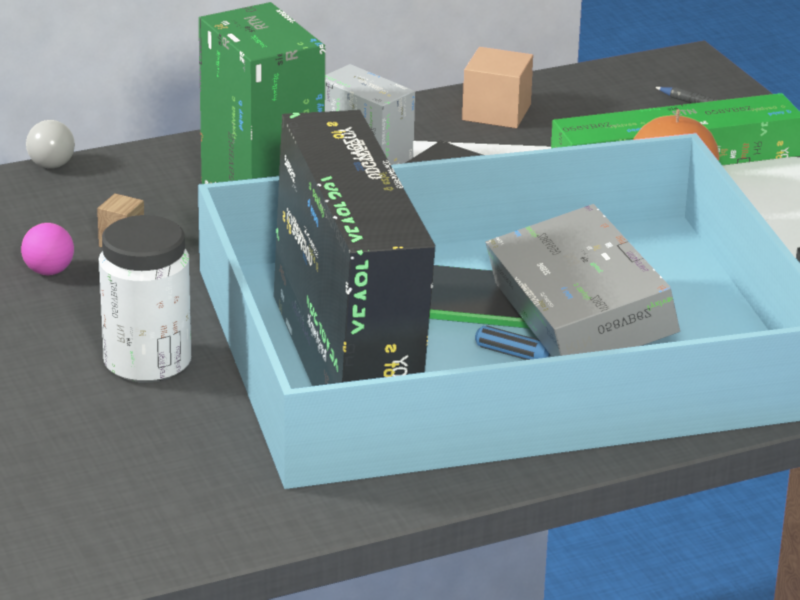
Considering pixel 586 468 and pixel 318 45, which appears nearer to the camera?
pixel 586 468

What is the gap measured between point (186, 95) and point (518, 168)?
56.7 cm

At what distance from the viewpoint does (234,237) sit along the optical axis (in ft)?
6.311

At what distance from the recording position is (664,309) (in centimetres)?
176.2

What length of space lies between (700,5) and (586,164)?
2.704 m

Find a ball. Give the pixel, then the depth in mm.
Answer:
(50, 144), 2054 mm

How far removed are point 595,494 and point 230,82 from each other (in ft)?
1.506

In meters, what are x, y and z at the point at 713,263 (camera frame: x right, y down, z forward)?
(0.244, -0.028, 1.958)

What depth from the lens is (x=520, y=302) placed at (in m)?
1.835

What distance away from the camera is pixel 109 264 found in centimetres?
176.2

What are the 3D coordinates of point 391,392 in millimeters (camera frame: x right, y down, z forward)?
(-6, 61, 1671)

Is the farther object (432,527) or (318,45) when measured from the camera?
(318,45)

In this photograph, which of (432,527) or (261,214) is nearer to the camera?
(432,527)

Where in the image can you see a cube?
(497, 87)

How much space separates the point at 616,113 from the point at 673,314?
376 millimetres

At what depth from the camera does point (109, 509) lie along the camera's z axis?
5.466ft

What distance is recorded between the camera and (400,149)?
80.50 inches

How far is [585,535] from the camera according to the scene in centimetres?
318.2

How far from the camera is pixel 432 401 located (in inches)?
66.28
